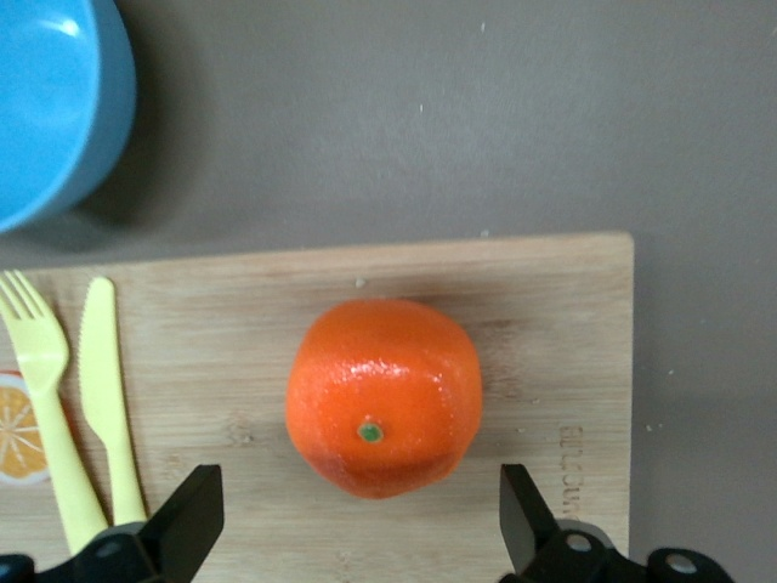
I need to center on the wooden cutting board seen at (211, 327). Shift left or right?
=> Left.
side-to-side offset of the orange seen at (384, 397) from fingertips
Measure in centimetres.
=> Right by 0.8 cm.
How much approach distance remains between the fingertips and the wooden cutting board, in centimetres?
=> 5.4 cm.
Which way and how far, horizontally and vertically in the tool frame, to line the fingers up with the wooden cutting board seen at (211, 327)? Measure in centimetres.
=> Left by 7.2 cm, up by 4.4 cm.
